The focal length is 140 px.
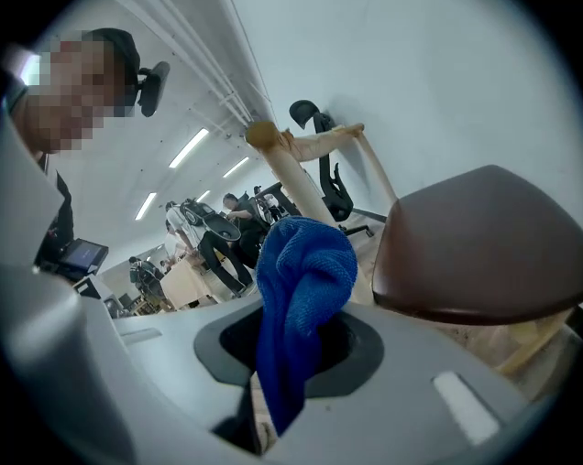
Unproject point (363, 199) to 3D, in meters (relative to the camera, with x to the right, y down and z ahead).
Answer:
(0.653, -0.301, 1.153)

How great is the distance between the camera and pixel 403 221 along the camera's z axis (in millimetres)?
265

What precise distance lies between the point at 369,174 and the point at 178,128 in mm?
3810

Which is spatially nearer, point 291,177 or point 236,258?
point 291,177

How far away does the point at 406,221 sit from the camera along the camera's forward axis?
0.259m

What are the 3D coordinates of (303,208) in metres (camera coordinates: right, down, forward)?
(0.013, -0.025, 0.143)

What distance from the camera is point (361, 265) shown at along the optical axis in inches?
32.96

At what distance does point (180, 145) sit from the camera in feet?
8.182

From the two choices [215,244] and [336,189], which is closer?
[336,189]

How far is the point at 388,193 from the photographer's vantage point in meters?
0.356

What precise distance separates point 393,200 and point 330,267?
16.83 inches

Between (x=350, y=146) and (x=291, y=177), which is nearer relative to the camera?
(x=291, y=177)

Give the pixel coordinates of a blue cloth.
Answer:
(302, 281)

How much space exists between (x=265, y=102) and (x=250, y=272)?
9.827ft

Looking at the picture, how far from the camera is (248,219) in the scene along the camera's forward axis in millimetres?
1995

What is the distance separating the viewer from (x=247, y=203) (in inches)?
80.78

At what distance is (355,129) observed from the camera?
30.8cm

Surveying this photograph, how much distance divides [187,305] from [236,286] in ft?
3.149
